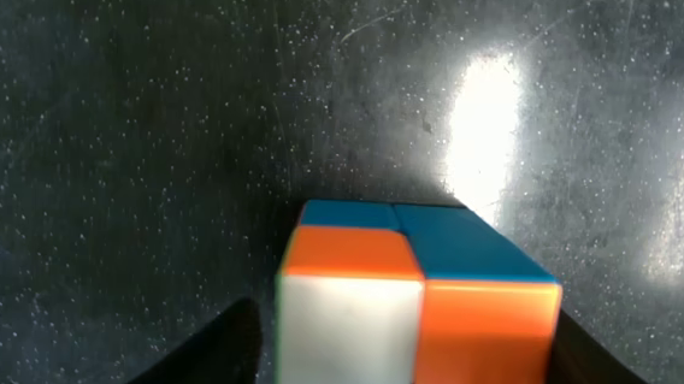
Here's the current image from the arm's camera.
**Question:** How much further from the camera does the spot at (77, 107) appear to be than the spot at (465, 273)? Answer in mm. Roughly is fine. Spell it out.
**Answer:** thirty-eight millimetres

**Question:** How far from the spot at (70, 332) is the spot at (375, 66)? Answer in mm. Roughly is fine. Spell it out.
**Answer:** one hundred twenty-six millimetres

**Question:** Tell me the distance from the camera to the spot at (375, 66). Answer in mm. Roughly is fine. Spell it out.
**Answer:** one hundred twelve millimetres

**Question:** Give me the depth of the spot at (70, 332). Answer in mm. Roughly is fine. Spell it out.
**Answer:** one hundred twenty-eight millimetres

